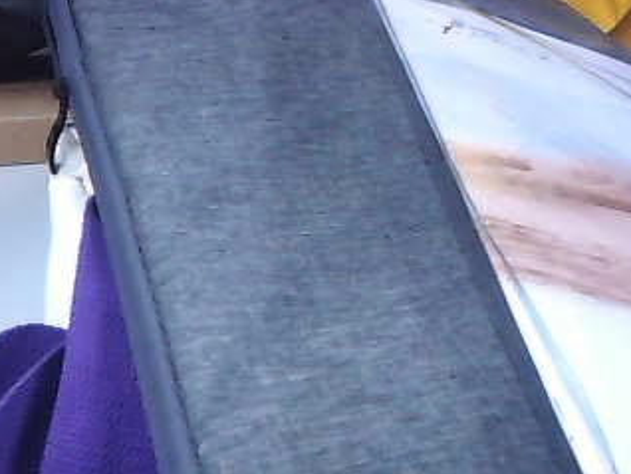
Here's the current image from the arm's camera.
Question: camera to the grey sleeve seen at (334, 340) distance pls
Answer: around 8.1 in

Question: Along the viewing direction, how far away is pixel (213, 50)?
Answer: around 12.3 in

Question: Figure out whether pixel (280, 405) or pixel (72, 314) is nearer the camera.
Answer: pixel (280, 405)

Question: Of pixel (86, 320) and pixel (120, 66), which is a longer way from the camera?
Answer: pixel (120, 66)

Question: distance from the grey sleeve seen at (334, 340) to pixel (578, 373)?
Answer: around 2.1 in

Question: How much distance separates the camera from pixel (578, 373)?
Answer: around 7.9 in

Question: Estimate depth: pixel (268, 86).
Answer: around 11.7 in

